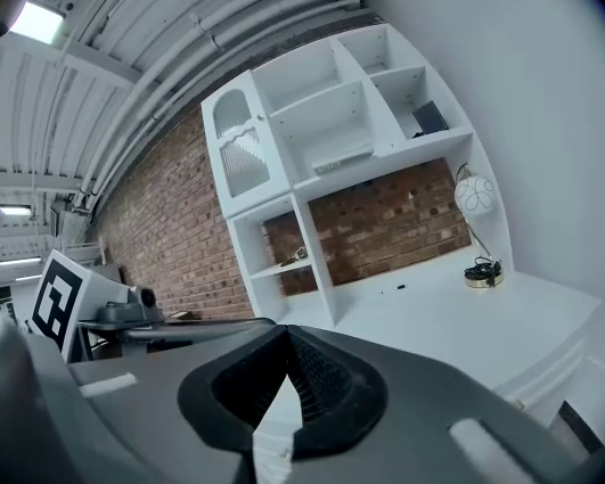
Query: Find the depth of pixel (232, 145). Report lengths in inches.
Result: Pixel (232, 145) sits about 24.4 in away.
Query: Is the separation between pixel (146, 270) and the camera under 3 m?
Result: yes
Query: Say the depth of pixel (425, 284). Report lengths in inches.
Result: It's 26.1 in away.
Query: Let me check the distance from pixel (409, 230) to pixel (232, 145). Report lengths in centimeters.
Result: Close to 87.9 cm.
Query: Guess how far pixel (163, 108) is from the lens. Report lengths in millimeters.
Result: It's about 971 mm away.
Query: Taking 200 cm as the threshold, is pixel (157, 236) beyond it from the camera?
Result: no
